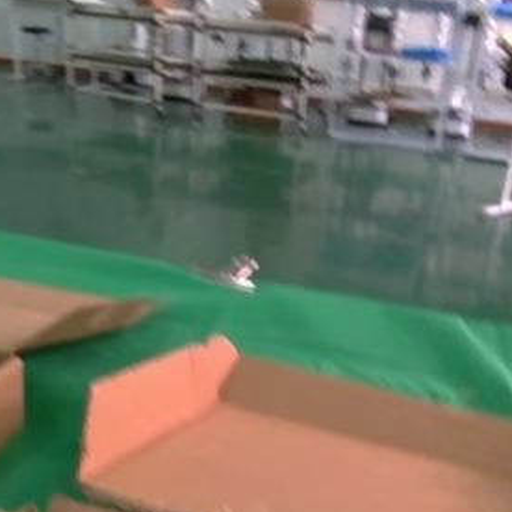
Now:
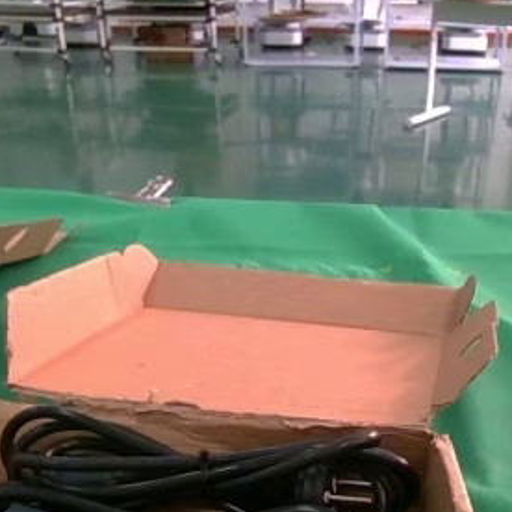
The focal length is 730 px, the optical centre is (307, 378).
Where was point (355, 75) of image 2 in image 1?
[433, 158]
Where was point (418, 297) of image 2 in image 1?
[506, 436]
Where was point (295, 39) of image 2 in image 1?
[380, 118]
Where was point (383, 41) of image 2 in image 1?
[465, 130]
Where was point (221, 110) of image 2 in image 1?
[298, 176]
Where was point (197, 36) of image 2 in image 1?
[286, 103]
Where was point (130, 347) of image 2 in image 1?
[204, 451]
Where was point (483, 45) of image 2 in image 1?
out of view
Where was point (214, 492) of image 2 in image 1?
out of view
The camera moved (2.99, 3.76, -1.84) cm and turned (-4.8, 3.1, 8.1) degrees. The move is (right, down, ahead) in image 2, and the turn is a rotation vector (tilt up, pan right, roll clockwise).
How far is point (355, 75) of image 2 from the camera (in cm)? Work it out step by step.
Same point in image 1: (433, 158)
Lens distortion: small
Without the rotation = (433, 158) rotated by (4.8, -3.1, -8.1) degrees = (359, 78)
Shift in x = 359 - 355 = 4 px, too small to triangulate
Depth by eye: about 433.6 cm
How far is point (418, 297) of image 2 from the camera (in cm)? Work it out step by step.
Same point in image 1: (506, 436)
Lens distortion: small
Without the rotation = (506, 436) rotated by (4.8, -3.1, -8.1) degrees = (466, 349)
Shift in y = 349 - 297 = 52 px
Pixels from centre = 349 - 378 = -29 px
Depth = (focal length * move down - pixels from centre * move ahead) / shift = (730 * 3.76 - (-29) * (-1.84)) / 52 = (2744.8 - 53.36) / 52 = 2691.44 / 52 = 51.8 cm
